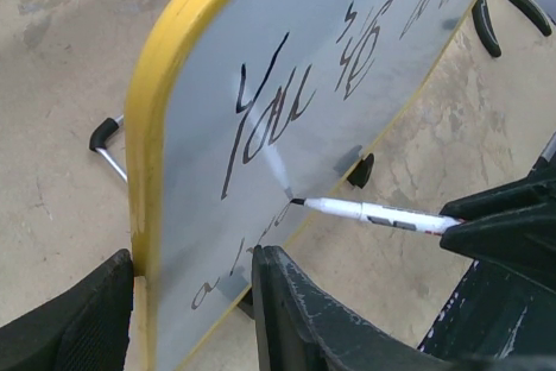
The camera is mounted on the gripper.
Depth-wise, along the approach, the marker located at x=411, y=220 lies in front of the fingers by 0.071m.
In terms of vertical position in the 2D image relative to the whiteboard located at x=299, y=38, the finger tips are further down.
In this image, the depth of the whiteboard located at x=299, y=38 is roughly 0.126m.
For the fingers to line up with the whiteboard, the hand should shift 0.026m to the right.
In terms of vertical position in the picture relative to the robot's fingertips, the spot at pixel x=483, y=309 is further down.
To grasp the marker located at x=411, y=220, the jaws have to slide right.
